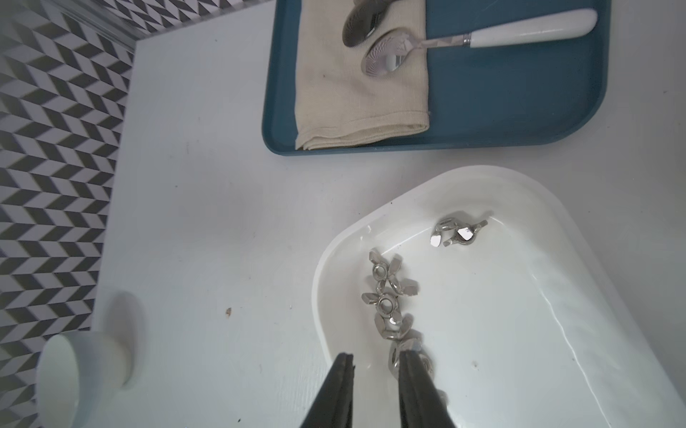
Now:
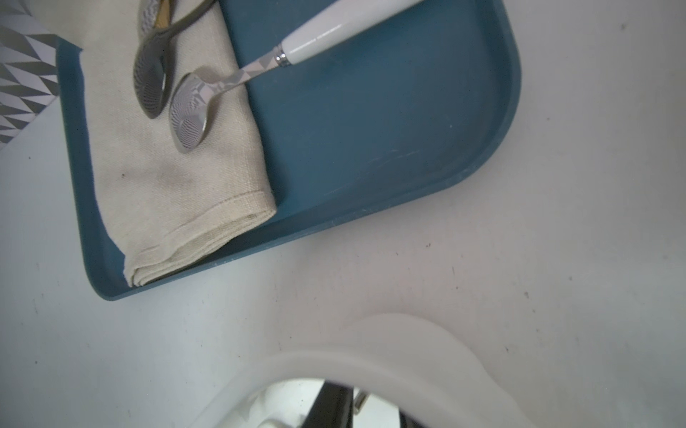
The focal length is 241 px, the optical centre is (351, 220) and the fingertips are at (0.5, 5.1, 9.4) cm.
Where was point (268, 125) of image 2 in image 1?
[433, 77]
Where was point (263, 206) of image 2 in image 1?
[425, 122]
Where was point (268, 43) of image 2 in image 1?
[448, 28]
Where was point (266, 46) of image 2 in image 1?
[448, 29]
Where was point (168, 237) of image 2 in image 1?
[351, 123]
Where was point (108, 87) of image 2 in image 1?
[321, 15]
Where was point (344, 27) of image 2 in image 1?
[514, 38]
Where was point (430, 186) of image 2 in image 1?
[530, 140]
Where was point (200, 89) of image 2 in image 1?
[404, 41]
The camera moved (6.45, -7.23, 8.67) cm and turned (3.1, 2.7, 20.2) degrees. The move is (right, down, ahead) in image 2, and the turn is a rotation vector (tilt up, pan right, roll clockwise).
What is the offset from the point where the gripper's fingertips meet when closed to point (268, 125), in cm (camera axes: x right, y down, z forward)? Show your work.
In image 1: (433, 77)
Lens distortion: small
Corrected for the turn = (433, 77) rotated by (-3.1, -2.7, -20.2) degrees = (369, 79)
Parallax in x = 369 - 268 = 101 px
Pixels from centre = 369 - 351 = 18 px
Depth = (focal length × move right - pixels from centre × move ahead) / parallax = (241 × 6.45 - 18 × 8.67) / 101 = (1554.45 - 156.06) / 101 = 1398.39 / 101 = 13.8 cm
Right of the camera ≈ -4.8 cm
Down from the camera ≈ -5.1 cm
Offset = (right, down, depth) - fingertips = (-4.8, -5.1, 13.8) - (0.5, 5.1, 9.4) = (-5.3, -10.2, 4.4) cm
Between the fingers? no
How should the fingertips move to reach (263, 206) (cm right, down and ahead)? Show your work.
In image 1: (425, 122)
Lens distortion: small
Corrected for the turn = (425, 122) rotated by (-3.1, -2.7, -20.2) degrees = (377, 121)
Parallax in x = 377 - 263 = 114 px
Pixels from centre = 377 - 351 = 26 px
Depth = (focal length × move right - pixels from centre × move ahead) / parallax = (241 × 6.45 - 26 × 8.67) / 114 = (1554.45 - 225.42) / 114 = 1329.03 / 114 = 11.7 cm
Right of the camera = (x - centre x) × depth / focal length = (263 - 351) × 11.7 / 241 = -4.3 cm
Down from the camera = (y - centre y) × depth / focal length = (206 - 220) × 11.7 / 241 = -0.7 cm
Offset = (right, down, depth) - fingertips = (-4.3, -0.7, 11.7) - (0.5, 5.1, 9.4) = (-4.8, -5.8, 2.3) cm
Between the fingers? no
